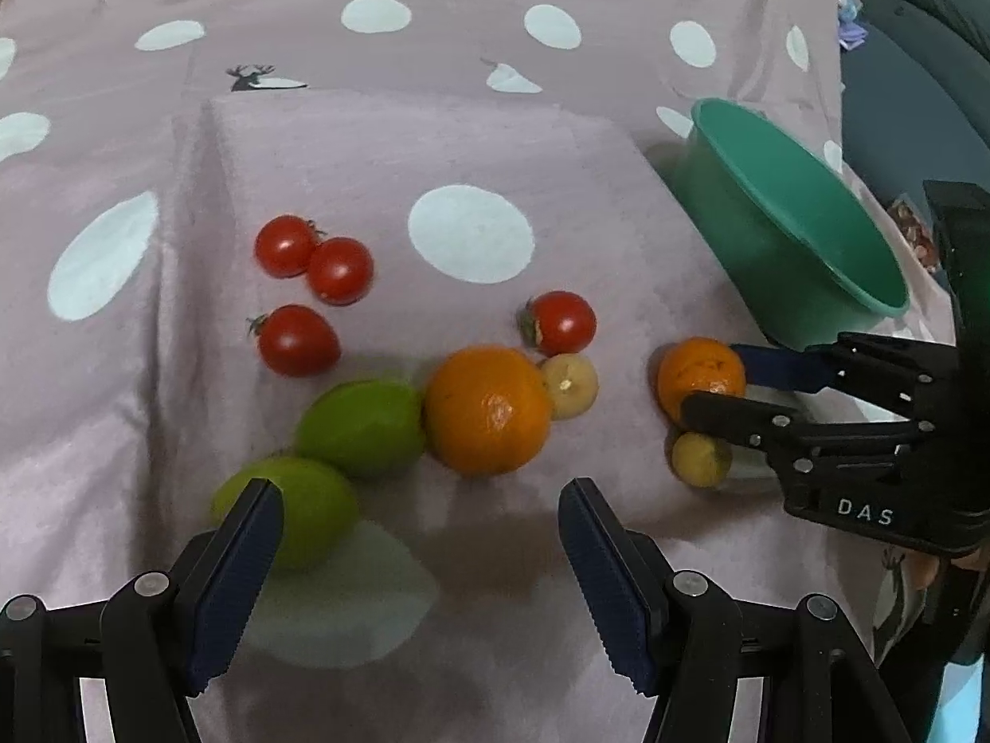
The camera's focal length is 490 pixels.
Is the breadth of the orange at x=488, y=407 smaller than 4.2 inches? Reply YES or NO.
YES
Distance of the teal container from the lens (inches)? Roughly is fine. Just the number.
8
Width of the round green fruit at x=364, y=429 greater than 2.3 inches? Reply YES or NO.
NO
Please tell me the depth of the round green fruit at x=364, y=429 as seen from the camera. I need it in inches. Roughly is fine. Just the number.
6
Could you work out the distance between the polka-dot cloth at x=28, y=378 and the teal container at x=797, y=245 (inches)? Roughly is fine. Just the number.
14
